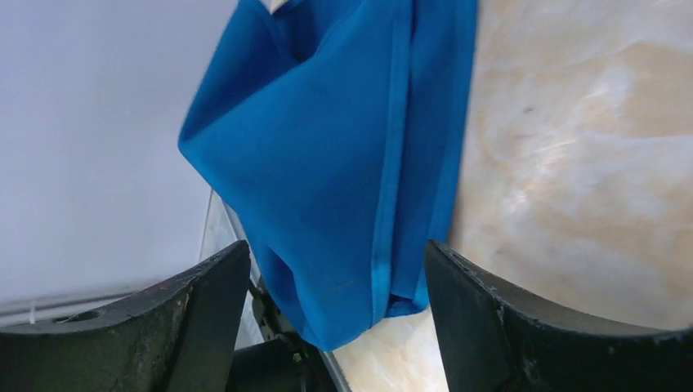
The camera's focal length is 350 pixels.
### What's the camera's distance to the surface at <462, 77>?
16.1 cm.

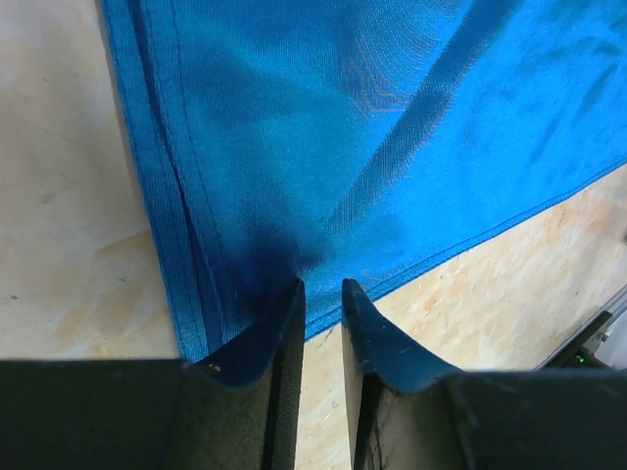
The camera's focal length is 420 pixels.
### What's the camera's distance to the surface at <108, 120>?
9.2 cm.

